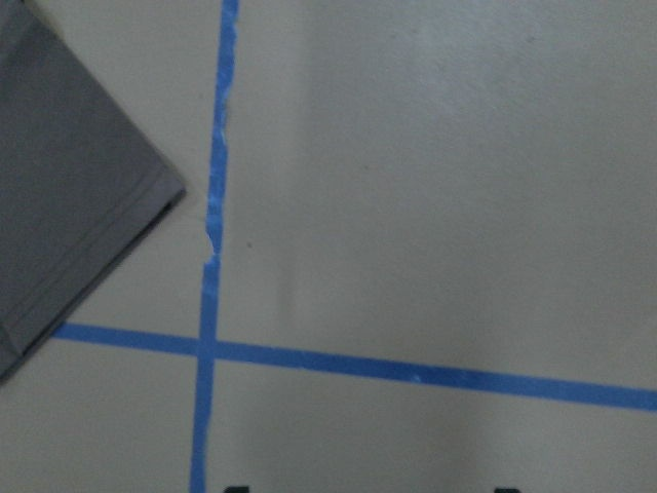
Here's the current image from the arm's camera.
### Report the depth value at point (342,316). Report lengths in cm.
25.5

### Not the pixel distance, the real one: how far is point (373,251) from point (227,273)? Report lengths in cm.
8.3

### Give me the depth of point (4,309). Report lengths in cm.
29.4

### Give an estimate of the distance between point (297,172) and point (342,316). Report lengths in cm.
8.2

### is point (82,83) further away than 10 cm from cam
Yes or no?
yes

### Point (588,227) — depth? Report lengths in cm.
23.2

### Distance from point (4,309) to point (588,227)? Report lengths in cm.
33.9

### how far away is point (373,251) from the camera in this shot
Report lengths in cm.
25.2

